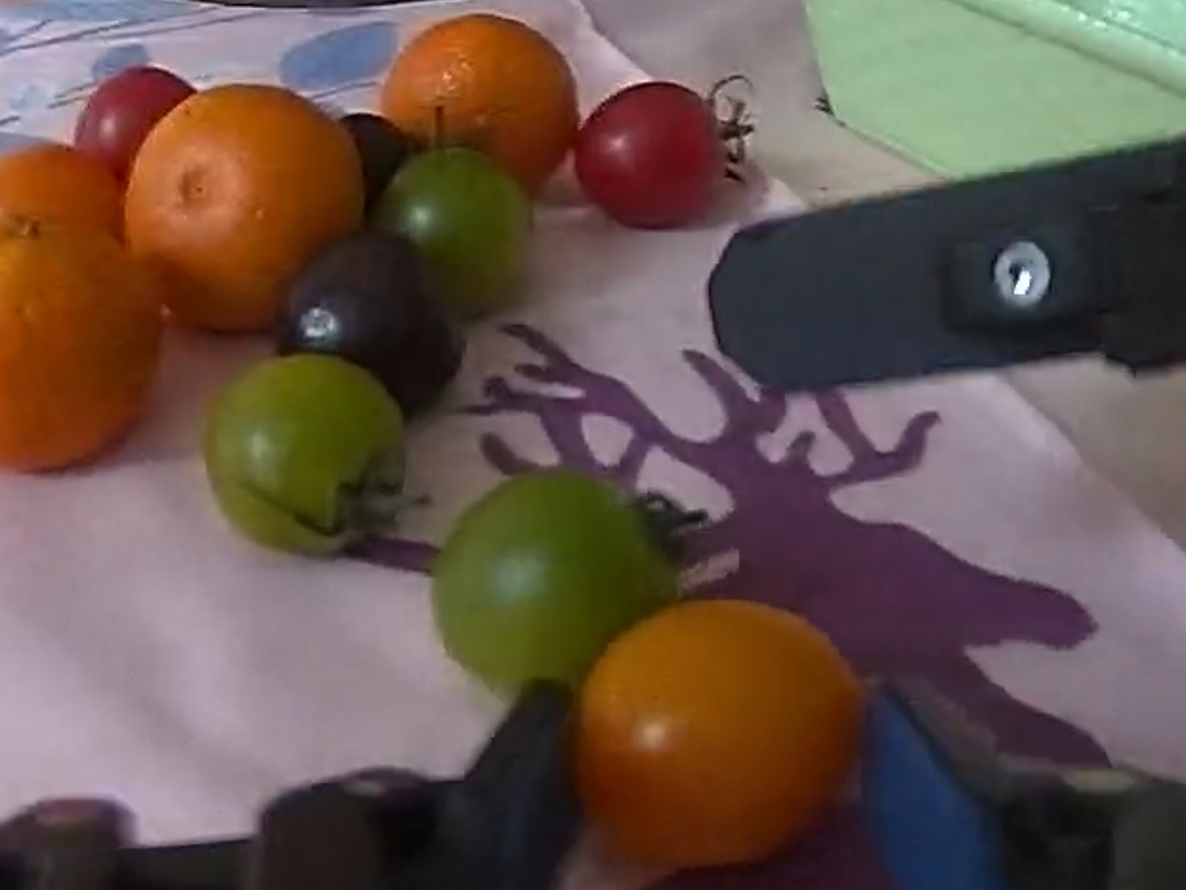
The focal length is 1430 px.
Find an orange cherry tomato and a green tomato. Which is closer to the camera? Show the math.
Orange cherry tomato: pixel (713, 747), depth ≈ 14.0 cm
Green tomato: pixel (300, 445), depth ≈ 17.8 cm
Comparison: 14.0 < 17.8
Closer: orange cherry tomato
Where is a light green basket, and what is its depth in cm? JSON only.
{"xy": [990, 6], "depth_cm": 26.9}
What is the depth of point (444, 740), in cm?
16.6
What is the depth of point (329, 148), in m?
0.222
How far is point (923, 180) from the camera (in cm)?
31.5
